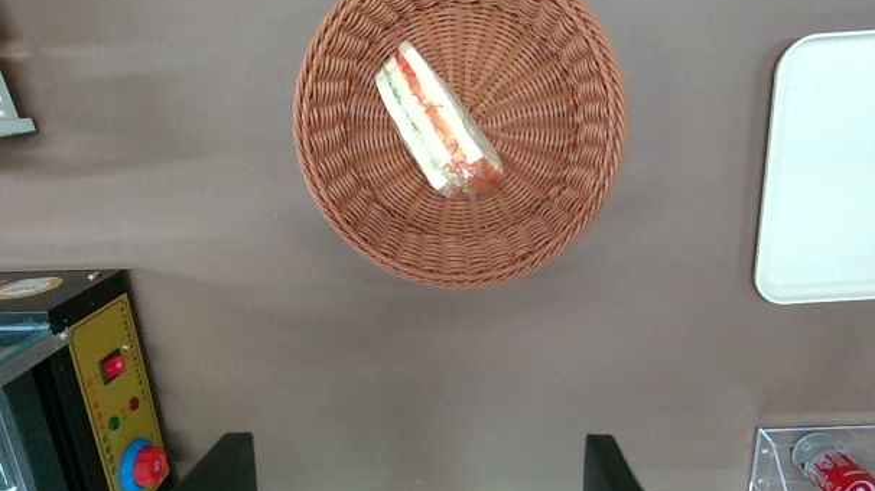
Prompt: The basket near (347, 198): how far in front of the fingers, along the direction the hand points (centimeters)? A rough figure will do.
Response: The basket near (347, 198) is 38 centimeters ahead.

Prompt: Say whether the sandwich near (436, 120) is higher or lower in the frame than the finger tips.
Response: The sandwich near (436, 120) is higher in the frame.

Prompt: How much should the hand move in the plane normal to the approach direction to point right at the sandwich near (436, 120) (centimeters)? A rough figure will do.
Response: You'd move 1 centimeter left and 12 centimeters up.

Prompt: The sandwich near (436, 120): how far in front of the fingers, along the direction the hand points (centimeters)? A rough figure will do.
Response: The sandwich near (436, 120) is 30 centimeters ahead.

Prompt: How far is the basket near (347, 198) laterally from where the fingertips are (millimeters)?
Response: Something like 98 millimeters left.

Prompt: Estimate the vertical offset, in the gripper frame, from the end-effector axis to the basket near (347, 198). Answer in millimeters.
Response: Go 51 millimeters up.

